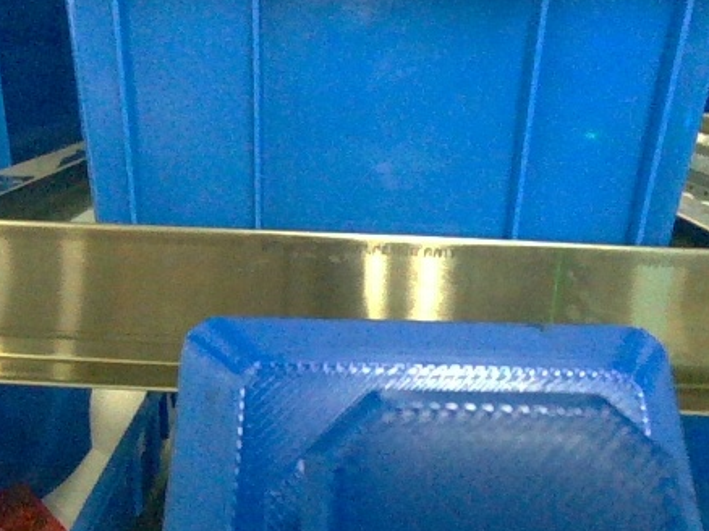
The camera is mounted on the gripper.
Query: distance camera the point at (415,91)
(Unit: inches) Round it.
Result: 13 inches
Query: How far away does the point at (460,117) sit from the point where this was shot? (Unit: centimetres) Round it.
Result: 34 centimetres
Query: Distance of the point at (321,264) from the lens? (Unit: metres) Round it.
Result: 0.32 metres
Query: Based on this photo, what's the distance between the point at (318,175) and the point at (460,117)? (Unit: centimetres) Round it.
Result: 8 centimetres
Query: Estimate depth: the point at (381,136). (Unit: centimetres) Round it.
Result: 34 centimetres
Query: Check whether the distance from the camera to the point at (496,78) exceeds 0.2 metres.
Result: yes
